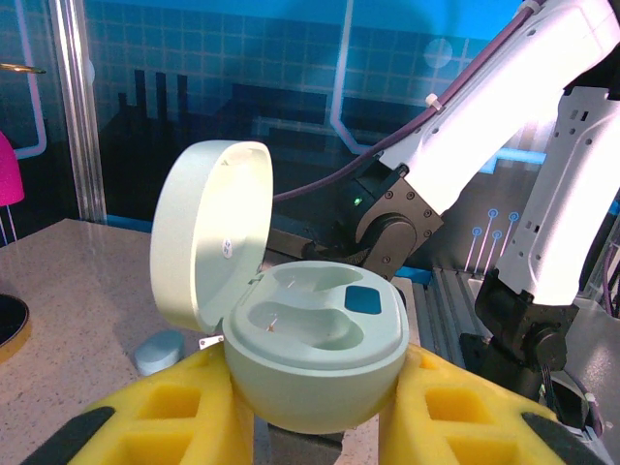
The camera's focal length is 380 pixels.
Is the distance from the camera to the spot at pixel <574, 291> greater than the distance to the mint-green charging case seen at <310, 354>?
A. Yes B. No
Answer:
A. Yes
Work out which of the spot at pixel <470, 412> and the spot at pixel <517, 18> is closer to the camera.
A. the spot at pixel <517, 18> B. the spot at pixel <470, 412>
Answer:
B. the spot at pixel <470, 412>
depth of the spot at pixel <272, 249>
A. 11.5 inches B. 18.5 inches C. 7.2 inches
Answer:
A. 11.5 inches
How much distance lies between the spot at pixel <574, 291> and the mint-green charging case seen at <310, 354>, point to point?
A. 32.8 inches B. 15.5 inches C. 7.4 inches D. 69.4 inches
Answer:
B. 15.5 inches
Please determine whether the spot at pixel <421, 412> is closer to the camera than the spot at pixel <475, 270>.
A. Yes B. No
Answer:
A. Yes
